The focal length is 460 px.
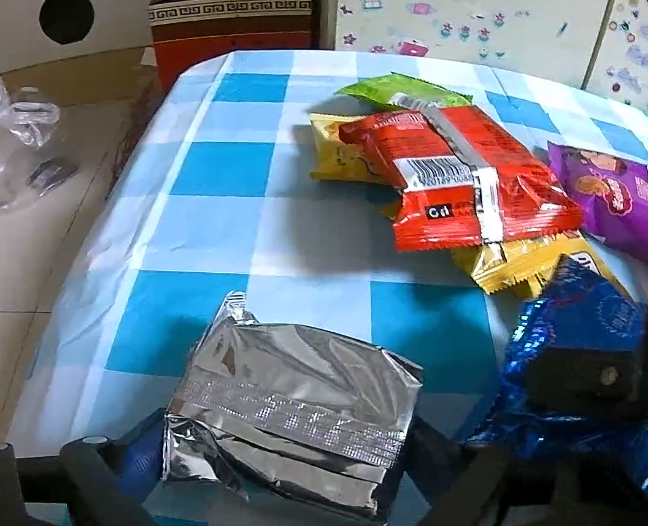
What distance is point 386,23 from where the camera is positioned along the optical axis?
373mm

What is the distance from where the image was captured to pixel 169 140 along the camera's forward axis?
284mm

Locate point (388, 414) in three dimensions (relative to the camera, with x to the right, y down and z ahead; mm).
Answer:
(18, 42, 122)

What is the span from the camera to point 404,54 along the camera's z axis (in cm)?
39.7

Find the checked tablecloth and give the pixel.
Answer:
[216, 181]

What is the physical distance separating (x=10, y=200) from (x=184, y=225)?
24.23 inches

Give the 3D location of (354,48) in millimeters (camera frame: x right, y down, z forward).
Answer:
(31, -202, 394)

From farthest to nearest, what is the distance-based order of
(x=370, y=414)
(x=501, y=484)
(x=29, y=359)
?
(x=29, y=359) > (x=370, y=414) > (x=501, y=484)

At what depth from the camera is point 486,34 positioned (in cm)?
37.5

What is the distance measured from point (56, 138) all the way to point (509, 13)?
26.63 inches

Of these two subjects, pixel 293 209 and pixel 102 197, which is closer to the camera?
pixel 293 209

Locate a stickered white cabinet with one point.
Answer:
(486,15)

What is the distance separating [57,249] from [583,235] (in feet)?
2.107

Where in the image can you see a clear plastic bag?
(7, 150)

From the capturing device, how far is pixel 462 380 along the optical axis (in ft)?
0.574

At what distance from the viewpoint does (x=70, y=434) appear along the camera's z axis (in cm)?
14.8

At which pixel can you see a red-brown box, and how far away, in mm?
(234, 21), 523 mm

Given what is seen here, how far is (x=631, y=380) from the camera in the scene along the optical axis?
0.073 meters

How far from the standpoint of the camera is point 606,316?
133 mm

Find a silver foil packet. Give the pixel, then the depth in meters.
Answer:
(296, 395), 0.125 meters

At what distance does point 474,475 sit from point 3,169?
2.540 ft

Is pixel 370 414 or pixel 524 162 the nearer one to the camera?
pixel 370 414
